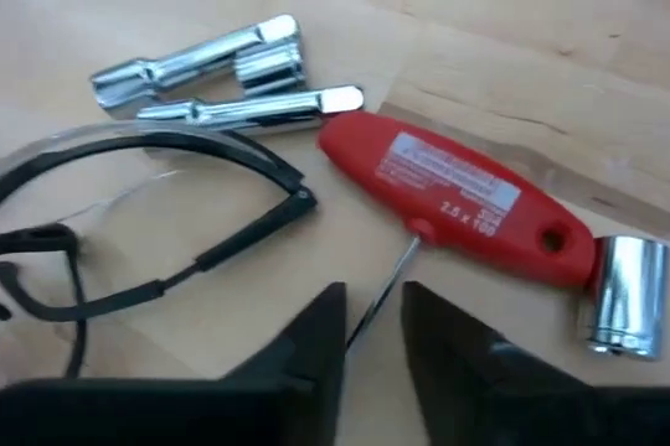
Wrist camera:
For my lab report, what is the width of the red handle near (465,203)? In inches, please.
The true width of the red handle near (465,203) is 0.9 in.
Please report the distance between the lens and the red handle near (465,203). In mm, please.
The red handle near (465,203) sits 84 mm from the camera.
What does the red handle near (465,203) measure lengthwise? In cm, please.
The physical length of the red handle near (465,203) comes to roughly 6.4 cm.
